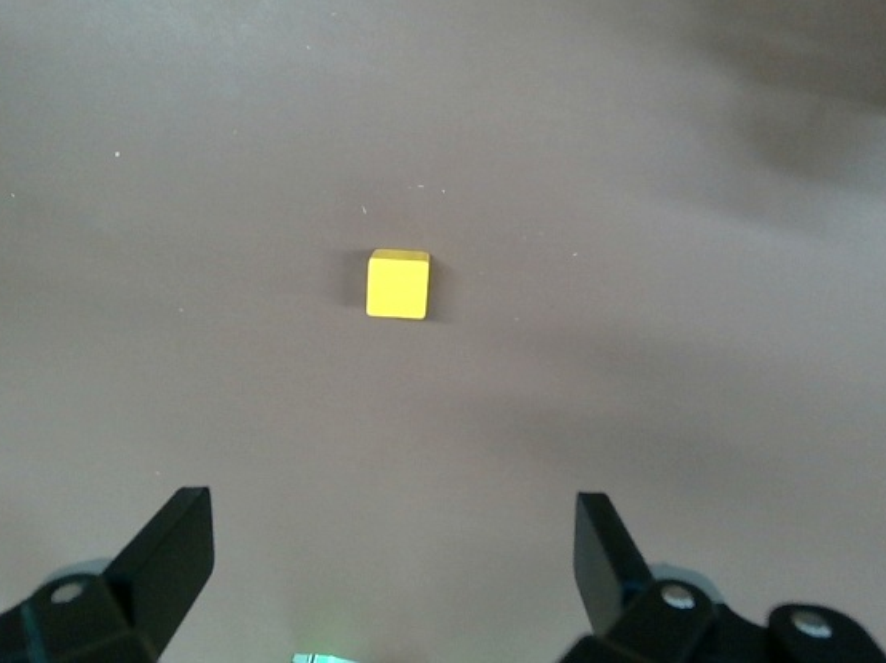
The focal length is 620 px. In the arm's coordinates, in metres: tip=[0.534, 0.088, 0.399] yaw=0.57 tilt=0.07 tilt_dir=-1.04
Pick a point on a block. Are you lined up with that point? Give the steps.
Block: at (399, 272)
Going straight down, the gripper lands at: (424, 273)
Offset right in the picture ≈ -0.021 m
Offset up in the picture ≈ 0.000 m
Picture right, in the arm's axes = (cos(yaw), sin(yaw)) = (cos(0.57), sin(0.57)) = (0.842, 0.540)
Picture up, in the arm's axes = (-sin(yaw), cos(yaw)) = (-0.540, 0.842)
Move = offset right × picture right + offset up × picture up = -0.021 × (0.842, 0.540) + 0.000 × (-0.540, 0.842) = (-0.018, -0.011) m
Goal = tip + move = (0.534, 0.088) + (-0.018, -0.011) = (0.516, 0.077) m
Distance to move = √((-0.018)² + (-0.011)²) = 0.021 m
Lined up (within 0.02 m)? 0.021 ≥ 0.02, so no
